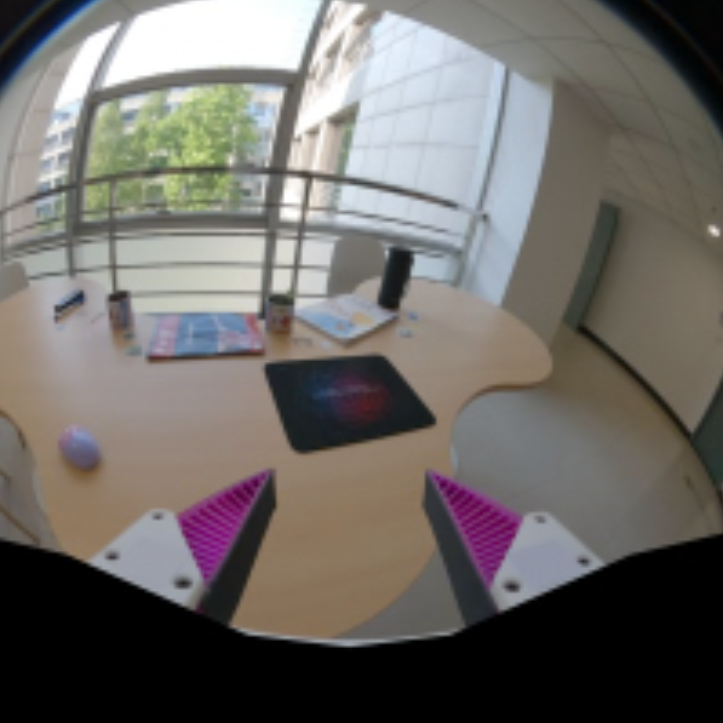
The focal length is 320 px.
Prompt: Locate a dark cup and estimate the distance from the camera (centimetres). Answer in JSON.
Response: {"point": [281, 314], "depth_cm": 74.7}

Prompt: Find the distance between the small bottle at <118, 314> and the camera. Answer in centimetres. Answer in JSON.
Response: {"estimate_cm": 61.7}

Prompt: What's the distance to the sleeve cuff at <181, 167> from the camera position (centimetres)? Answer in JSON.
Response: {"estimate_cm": null}

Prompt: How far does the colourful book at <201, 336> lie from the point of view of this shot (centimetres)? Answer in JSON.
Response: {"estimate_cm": 68.9}

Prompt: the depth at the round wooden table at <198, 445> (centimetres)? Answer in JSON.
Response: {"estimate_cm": 44.5}

